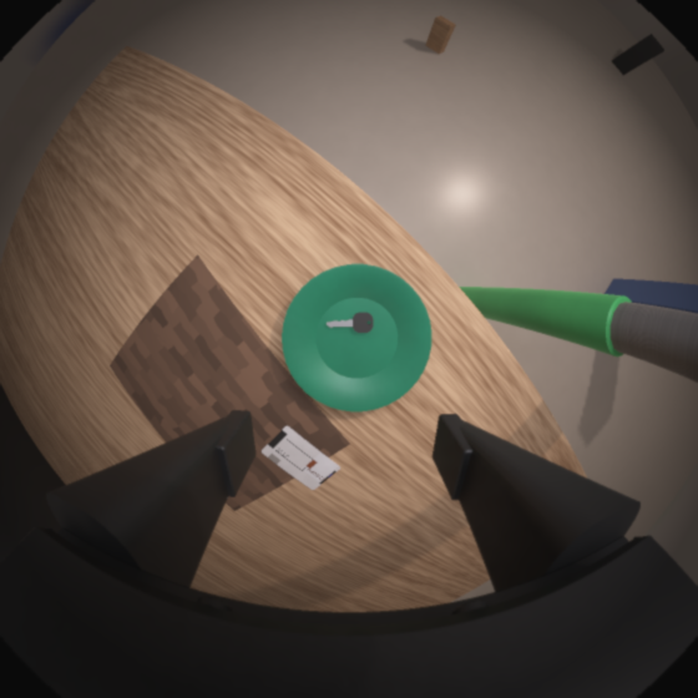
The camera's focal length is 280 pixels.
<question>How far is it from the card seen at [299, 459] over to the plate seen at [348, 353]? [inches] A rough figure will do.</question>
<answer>6 in</answer>
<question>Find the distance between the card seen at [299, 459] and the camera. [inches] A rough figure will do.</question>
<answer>13 in</answer>
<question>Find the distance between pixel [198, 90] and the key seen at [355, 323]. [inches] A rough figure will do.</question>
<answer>15 in</answer>
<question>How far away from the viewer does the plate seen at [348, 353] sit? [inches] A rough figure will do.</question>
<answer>11 in</answer>
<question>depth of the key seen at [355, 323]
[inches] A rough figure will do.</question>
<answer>11 in</answer>
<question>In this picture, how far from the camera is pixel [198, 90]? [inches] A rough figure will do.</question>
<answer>9 in</answer>
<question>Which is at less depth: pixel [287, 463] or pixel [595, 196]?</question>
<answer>pixel [287, 463]</answer>
